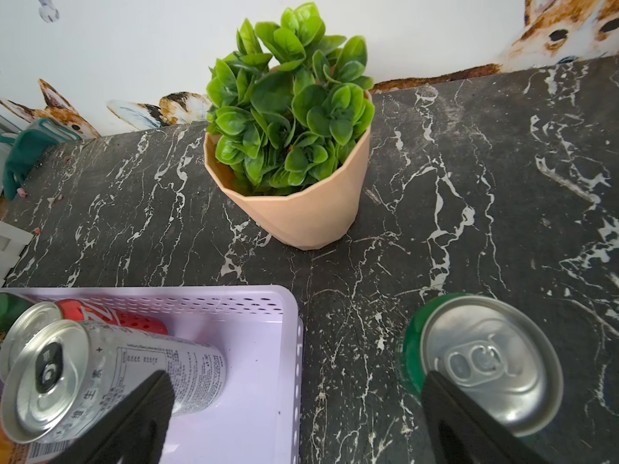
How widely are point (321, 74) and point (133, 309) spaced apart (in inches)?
10.95

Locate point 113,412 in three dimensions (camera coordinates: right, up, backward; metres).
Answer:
(-0.054, -0.046, -0.068)

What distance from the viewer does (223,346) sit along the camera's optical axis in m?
0.265

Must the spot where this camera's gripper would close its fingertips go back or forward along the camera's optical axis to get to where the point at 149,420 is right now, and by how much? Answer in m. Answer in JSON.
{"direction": "back", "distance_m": 0.022}

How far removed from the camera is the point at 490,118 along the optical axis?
311mm

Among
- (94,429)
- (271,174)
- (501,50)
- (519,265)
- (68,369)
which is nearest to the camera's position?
(94,429)

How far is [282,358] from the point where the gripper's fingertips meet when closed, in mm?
83

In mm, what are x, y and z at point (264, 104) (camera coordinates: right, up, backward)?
(-31, 80, -174)

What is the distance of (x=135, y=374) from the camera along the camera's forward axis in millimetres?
152

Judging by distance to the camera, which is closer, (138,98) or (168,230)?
(168,230)

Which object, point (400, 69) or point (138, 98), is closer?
point (400, 69)

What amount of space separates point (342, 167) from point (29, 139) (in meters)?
0.705

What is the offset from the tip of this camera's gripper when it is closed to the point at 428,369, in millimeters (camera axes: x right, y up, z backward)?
(60, -9, -30)

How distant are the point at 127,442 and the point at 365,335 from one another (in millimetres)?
208

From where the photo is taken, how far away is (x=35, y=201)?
45.9 cm

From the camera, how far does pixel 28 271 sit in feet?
1.257

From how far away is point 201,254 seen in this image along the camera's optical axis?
1.057 feet

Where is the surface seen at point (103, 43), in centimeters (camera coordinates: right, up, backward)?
(-30.5, 26.0, -37.2)

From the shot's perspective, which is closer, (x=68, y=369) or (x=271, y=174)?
(x=68, y=369)

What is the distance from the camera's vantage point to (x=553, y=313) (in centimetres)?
22.1

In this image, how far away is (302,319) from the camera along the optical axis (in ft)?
0.858

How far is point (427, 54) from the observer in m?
0.350

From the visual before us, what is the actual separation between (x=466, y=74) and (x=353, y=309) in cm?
33.7

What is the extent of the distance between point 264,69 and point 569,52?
1.277 feet

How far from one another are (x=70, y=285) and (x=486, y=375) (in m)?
0.479

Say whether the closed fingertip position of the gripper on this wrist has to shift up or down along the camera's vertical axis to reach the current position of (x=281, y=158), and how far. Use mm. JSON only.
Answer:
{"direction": "up", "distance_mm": 102}

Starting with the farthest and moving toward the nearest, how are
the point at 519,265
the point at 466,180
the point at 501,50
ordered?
the point at 501,50 → the point at 466,180 → the point at 519,265
